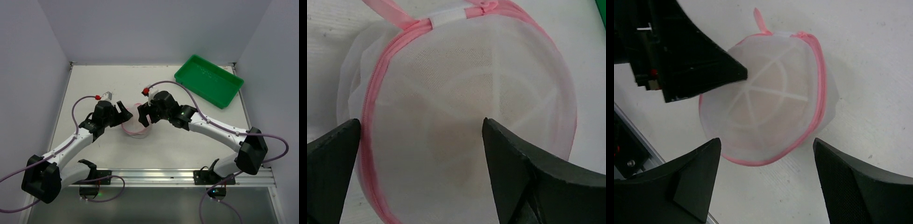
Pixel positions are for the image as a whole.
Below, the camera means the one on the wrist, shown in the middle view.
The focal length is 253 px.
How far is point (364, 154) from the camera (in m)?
0.138
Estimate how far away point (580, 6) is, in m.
0.454
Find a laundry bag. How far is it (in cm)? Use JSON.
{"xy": [486, 85], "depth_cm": 15.5}
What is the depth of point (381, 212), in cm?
14.3
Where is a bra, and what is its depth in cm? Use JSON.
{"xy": [454, 140], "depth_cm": 15.0}
